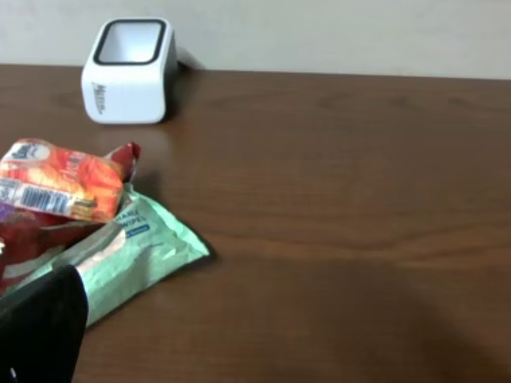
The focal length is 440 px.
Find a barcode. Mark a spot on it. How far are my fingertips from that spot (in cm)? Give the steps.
Where the fingertips would meet: at (292, 299), depth ≈ 9.5 cm
Barcode: at (45, 200), depth ≈ 26.0 cm
Forward = object depth - fingertip depth = 26.0 - 9.5 = 16.5 cm
Right of the fingertips ≈ -14.8 cm
Down from the fingertips ≈ 0.2 cm
Total distance = √(forward² + right² + down²) = √(16.5² + (-14.8)² + 0.2²) = 22.2 cm
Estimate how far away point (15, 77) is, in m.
0.589
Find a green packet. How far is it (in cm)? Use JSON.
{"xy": [143, 246], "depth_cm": 27.5}
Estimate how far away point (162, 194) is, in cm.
37.8
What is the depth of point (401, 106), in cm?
52.1
